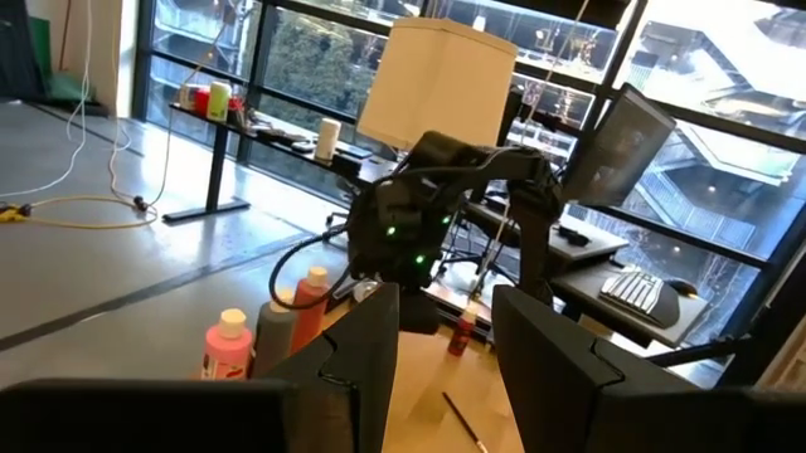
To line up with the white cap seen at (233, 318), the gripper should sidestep left.
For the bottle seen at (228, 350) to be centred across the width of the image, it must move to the right.
